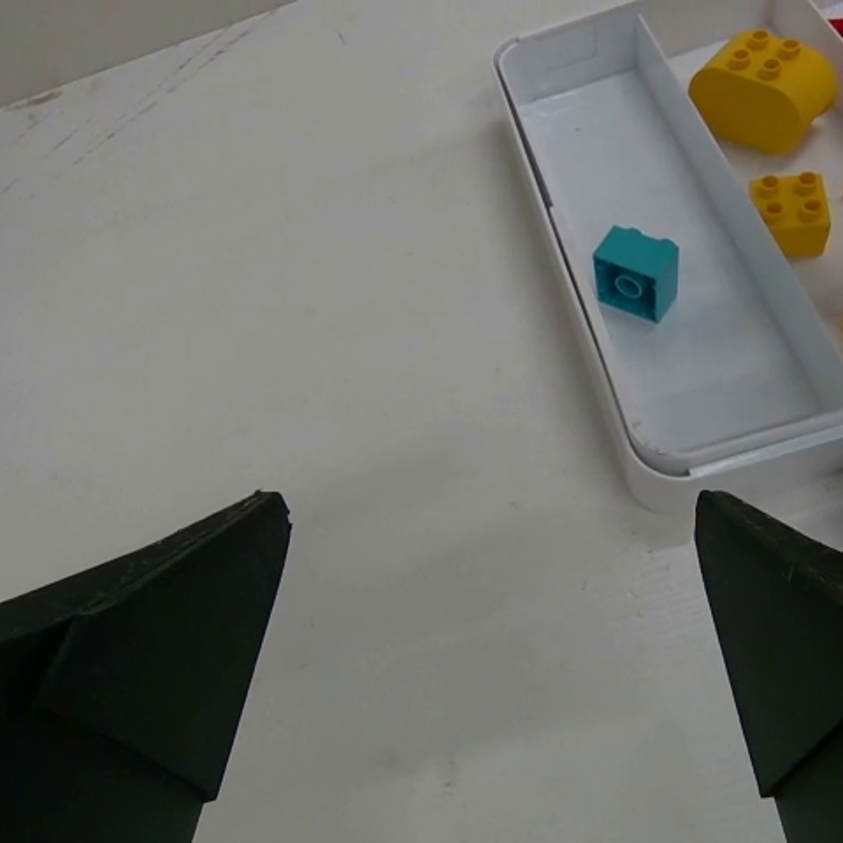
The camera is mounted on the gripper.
Q1. Drag the white tray @ [747, 394] horizontally toward the nearest side edge of the frame. Which of its sides is at the front, left or right?
A1. Right

Q2. Relative to the gripper in the camera image, which side does the large rounded yellow brick @ [763, 88] leave unoccupied, left or right?
A2. Left

